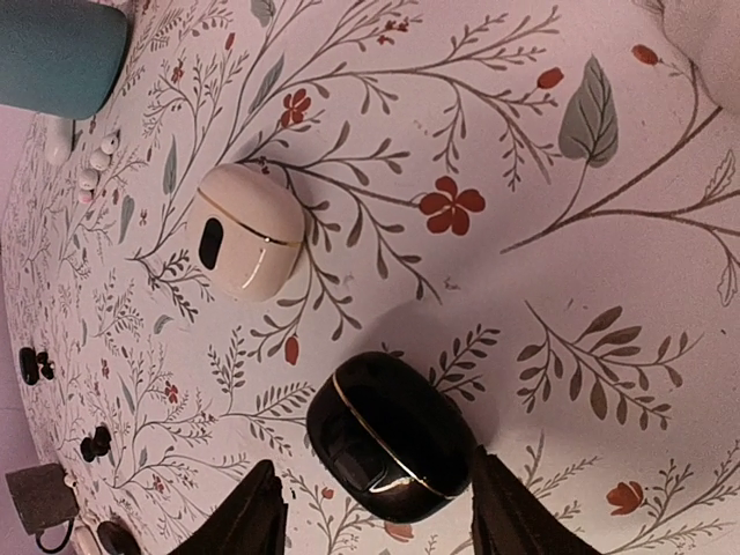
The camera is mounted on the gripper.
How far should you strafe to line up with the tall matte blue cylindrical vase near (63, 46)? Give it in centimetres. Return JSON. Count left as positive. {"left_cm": 21.2}
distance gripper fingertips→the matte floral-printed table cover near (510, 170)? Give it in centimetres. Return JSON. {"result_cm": 9.1}
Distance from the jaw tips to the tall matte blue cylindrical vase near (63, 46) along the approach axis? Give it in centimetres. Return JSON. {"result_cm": 16.9}
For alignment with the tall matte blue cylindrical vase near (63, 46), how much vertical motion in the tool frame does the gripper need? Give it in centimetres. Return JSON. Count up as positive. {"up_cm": 15.2}
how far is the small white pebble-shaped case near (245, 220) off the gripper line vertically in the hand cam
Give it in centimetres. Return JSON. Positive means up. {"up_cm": 5.0}
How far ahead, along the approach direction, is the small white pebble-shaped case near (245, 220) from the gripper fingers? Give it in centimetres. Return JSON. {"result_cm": 5.8}
